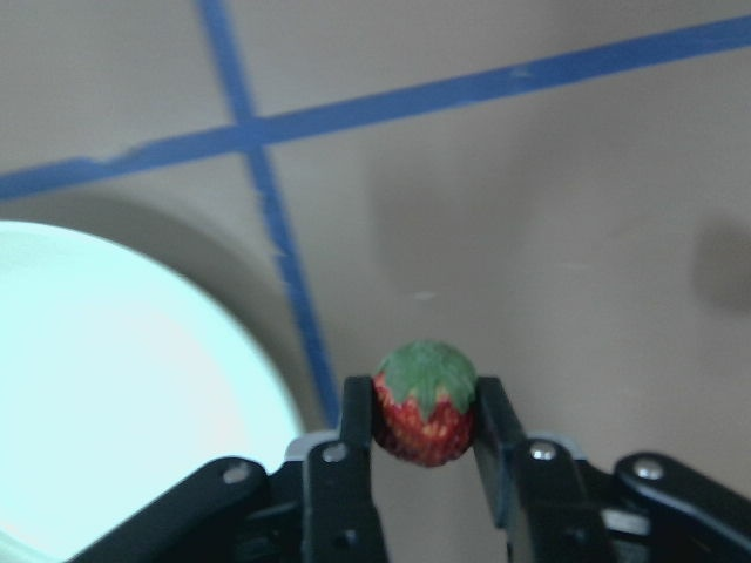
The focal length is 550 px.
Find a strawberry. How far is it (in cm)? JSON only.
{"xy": [424, 381], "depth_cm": 14.6}
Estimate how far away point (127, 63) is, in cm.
20.0
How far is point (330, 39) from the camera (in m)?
0.194
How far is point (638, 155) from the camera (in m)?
0.205
